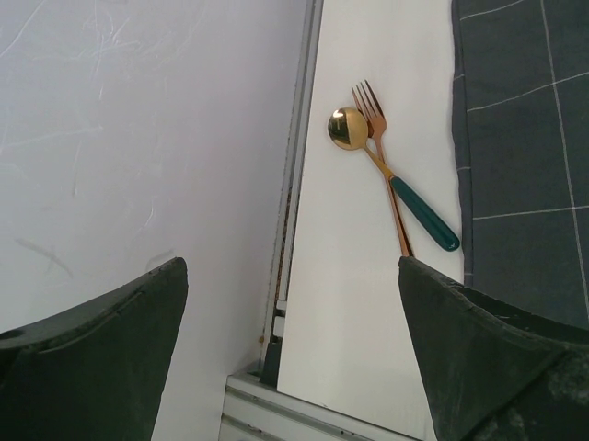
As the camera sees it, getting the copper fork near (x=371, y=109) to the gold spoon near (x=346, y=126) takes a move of 0.03 m left, 0.02 m down and 0.01 m back.
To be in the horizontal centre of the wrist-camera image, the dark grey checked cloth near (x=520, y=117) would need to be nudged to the left.
